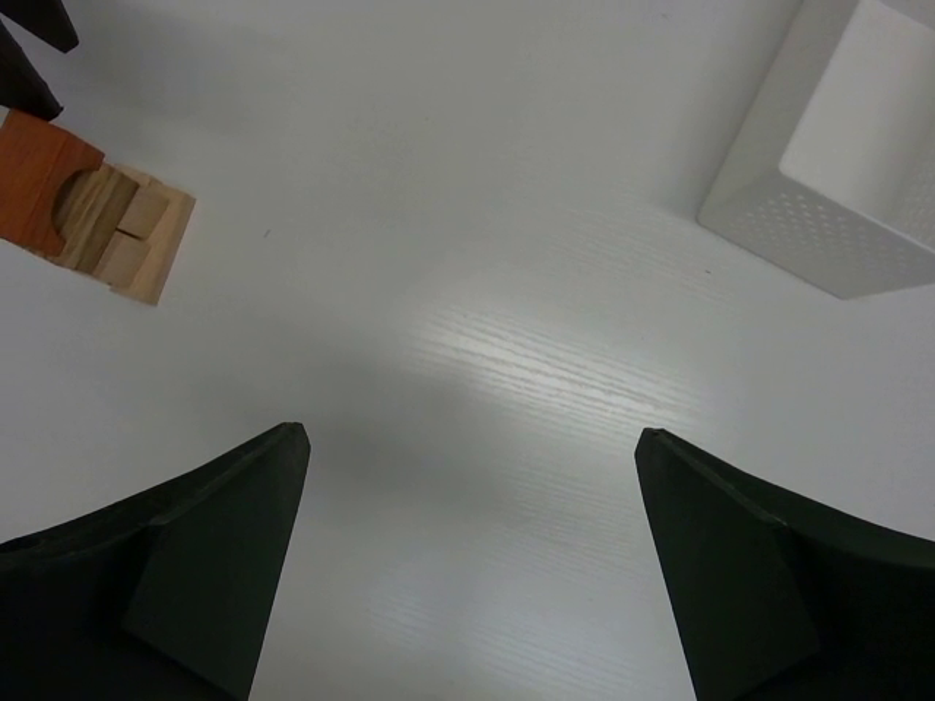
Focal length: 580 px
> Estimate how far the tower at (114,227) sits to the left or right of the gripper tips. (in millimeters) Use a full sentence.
The left/right displacement of the tower at (114,227) relative to the tool tip is 200 mm to the left.
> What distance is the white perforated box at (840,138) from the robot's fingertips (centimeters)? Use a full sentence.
The white perforated box at (840,138) is located 38.6 cm from the end effector's fingertips.
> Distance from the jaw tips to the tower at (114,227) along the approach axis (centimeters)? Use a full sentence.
Moving straight along its axis, the tool tip reaches the level of the tower at (114,227) after 18.7 cm.
